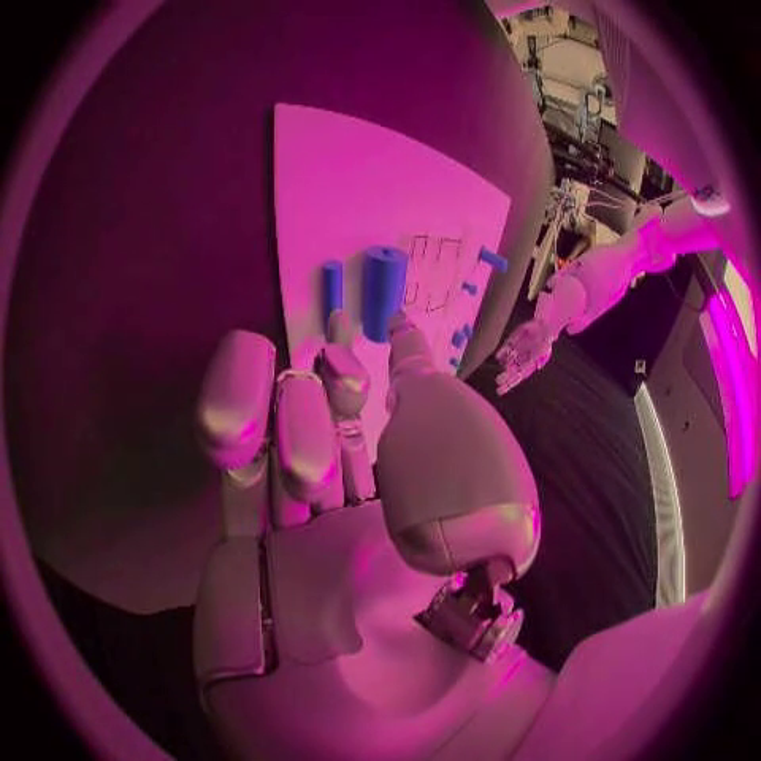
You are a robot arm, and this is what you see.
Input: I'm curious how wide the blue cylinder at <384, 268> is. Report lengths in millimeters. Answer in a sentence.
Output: The blue cylinder at <384, 268> measures 32 millimeters across.
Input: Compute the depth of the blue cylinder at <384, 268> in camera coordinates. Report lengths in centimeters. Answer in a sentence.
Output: The blue cylinder at <384, 268> is at a depth of 14.3 centimeters.
